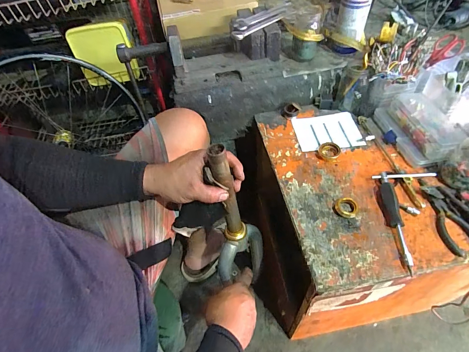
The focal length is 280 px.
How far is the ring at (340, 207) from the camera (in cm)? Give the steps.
Edges: (333, 207), (357, 207)
Actual size across the view ≈ 4.4 cm
Size in the image = 357 - 333 = 24 px
Distance from the camera = focal length · actual size / size in the image = 280 · 4.4 / 24 = 51.3 cm
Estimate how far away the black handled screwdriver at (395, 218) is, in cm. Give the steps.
Edges: (384, 172), (411, 276)
Actual size across the view ≈ 18.3 cm
Size in the image = √((411 - 384)² + (276 - 172)²) = 107 px
Distance from the camera = focal length · actual size / size in the image = 280 · 18.3 / 107 = 47.9 cm
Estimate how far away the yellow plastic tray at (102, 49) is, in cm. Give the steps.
Edges: (90, 24), (105, 84)
Actual size across the view ≈ 21.5 cm
Size in the image = √((105 - 90)² + (84 - 24)²) = 62 px
Distance from the camera = focal length · actual size / size in the image = 280 · 21.5 / 62 = 97.1 cm
